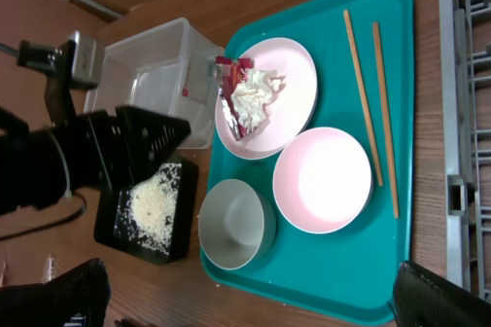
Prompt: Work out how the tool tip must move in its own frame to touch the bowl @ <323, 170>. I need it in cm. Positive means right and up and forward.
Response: (8.8, -10.0, 27.7)

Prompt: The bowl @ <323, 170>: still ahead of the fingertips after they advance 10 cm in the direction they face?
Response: yes

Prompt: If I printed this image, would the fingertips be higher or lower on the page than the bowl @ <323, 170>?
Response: lower

